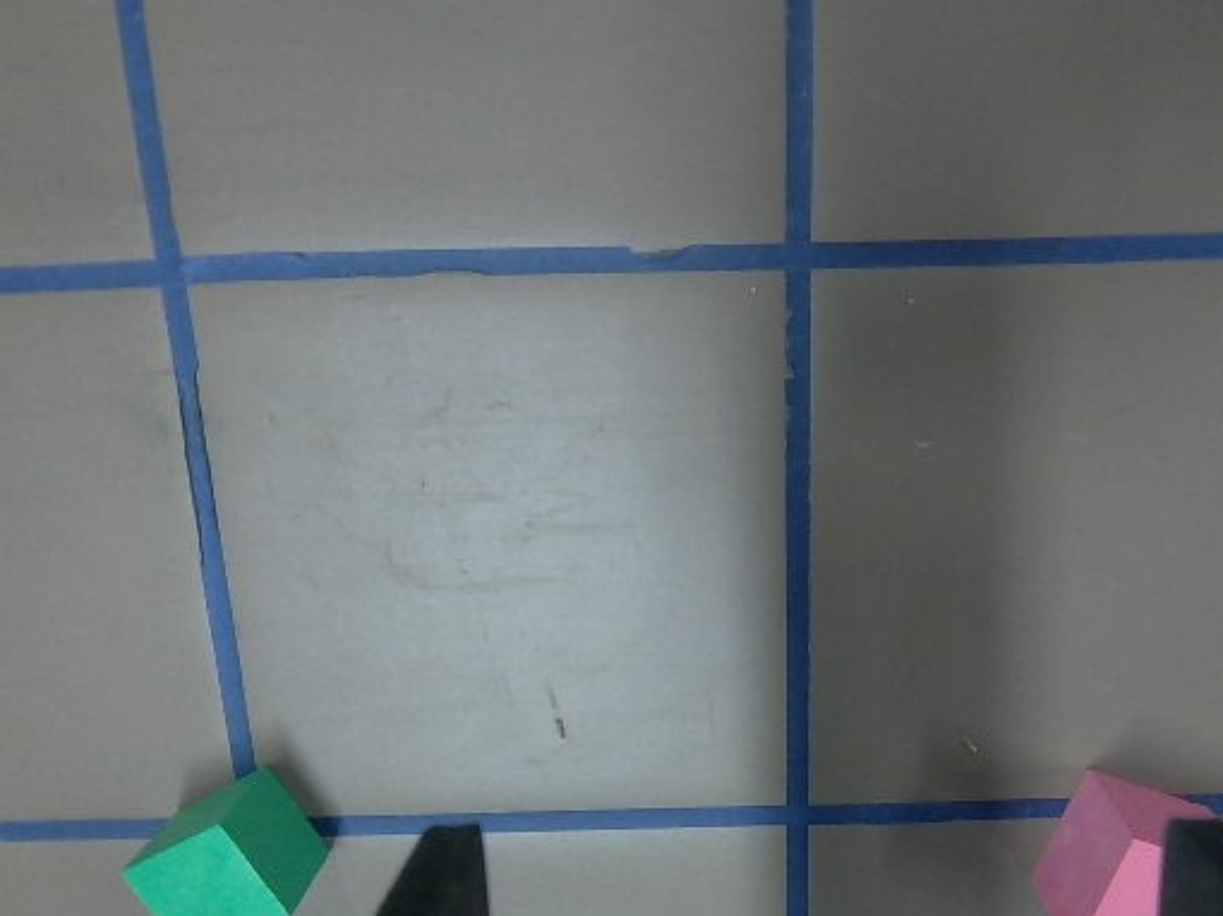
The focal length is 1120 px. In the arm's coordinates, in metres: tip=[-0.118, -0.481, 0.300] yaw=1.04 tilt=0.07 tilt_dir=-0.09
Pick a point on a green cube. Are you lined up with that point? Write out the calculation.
Green cube: at (233, 862)
Where the gripper would land: (765, 472)
Gap right in the image ~ -0.213 m
Gap up in the image ~ -0.143 m
Image right, in the arm's axes = (cos(yaw), sin(yaw)) = (cos(1.04), sin(1.04)) = (0.506, 0.862)
Image up, in the arm's axes = (-sin(yaw), cos(yaw)) = (-0.862, 0.506)
Move = gap right * image right + gap up * image up = -0.213 * (0.506, 0.862) + (-0.143) * (-0.862, 0.506) = (0.015, -0.256) m
Target = tip + move = (-0.118, -0.481) + (0.015, -0.256) = (-0.103, -0.737) m
Distance to move = sqrt(0.015**2 + (-0.256)**2) = 0.256 m
Lined up (within 0.02 m)? 0.256 >= 0.02, so no
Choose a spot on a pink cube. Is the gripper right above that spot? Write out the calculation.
Pink cube: at (1101, 862)
Where the gripper would land: (765, 472)
Gap right in the image ~ 0.133 m
Gap up in the image ~ -0.154 m
Image right, in the arm's axes = (cos(yaw), sin(yaw)) = (cos(1.04), sin(1.04)) = (0.506, 0.862)
Image up, in the arm's axes = (-sin(yaw), cos(yaw)) = (-0.862, 0.506)
Move = gap right * image right + gap up * image up = 0.133 * (0.506, 0.862) + (-0.154) * (-0.862, 0.506) = (0.200, 0.037) m
Target = tip + move = (-0.118, -0.481) + (0.200, 0.037) = (0.082, -0.444) m
Distance to move = sqrt(0.200**2 + 0.037**2) = 0.203 m
Lined up (within 0.02 m)? 0.203 >= 0.02, so no
